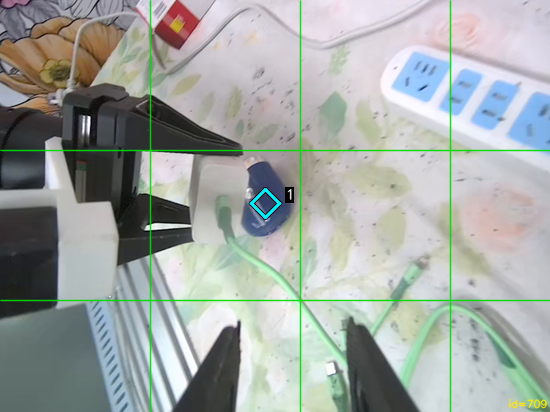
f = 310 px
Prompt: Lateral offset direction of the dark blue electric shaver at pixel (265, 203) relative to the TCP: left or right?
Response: Left.

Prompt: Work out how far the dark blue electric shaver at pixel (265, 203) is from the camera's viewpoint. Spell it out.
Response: Eleven inches.

